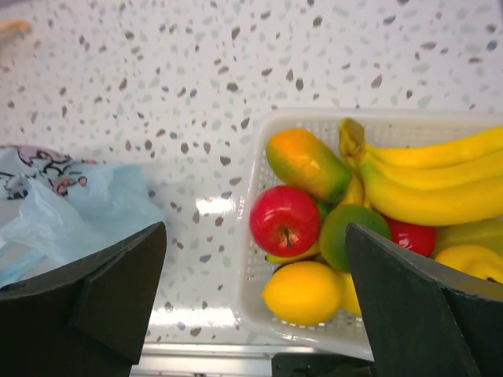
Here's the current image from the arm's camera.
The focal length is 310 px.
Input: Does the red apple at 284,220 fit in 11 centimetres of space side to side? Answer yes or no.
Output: yes
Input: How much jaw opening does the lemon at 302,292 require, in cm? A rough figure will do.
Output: 8 centimetres
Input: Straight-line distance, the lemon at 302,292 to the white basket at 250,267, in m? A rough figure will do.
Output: 0.08 metres
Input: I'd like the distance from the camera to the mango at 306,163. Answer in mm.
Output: 342 millimetres
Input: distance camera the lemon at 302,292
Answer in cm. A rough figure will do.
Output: 32 centimetres
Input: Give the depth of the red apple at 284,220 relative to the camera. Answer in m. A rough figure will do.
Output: 0.32 metres
